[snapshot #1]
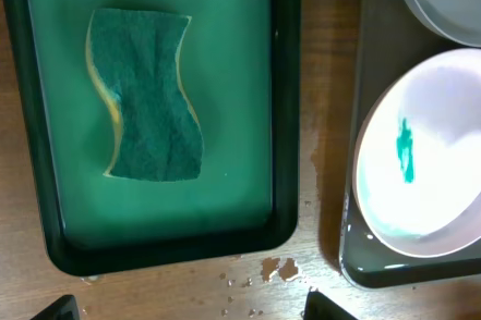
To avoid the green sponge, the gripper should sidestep right.
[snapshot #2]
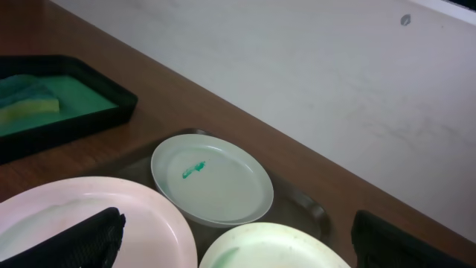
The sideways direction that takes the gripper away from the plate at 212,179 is right.
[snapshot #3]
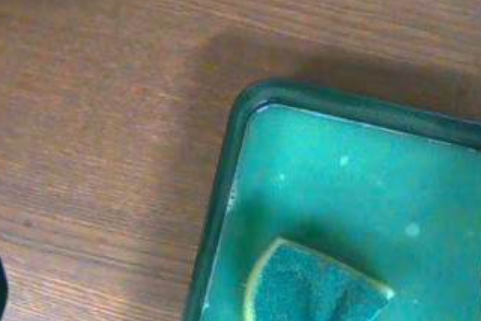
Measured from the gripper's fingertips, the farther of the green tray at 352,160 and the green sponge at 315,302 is the green tray.
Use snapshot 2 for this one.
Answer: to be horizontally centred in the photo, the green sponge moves right.
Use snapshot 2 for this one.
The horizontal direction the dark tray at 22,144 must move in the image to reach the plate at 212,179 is right.
